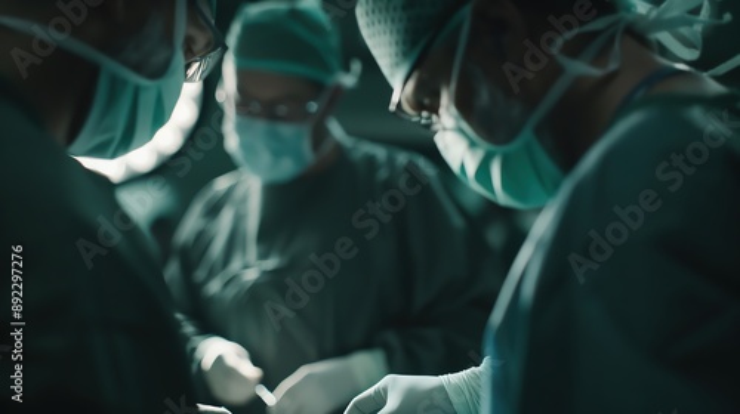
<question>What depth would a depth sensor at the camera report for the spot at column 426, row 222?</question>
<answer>198 cm, roughly.</answer>
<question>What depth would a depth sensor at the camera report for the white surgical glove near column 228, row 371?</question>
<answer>189 cm, roughly.</answer>
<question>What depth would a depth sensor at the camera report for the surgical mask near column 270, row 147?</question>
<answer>199 cm, roughly.</answer>
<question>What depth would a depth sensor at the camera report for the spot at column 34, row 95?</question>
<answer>135 cm, roughly.</answer>
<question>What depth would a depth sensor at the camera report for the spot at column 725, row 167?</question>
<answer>131 cm, roughly.</answer>
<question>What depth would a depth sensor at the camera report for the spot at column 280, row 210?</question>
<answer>201 cm, roughly.</answer>
